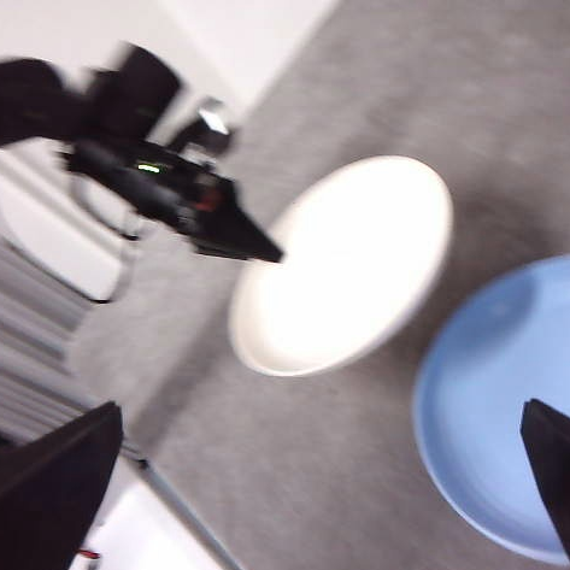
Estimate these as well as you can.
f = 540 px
Fingertip proximity: the white plate located at x=342, y=266 or the blue plate located at x=565, y=386?
Answer: The blue plate.
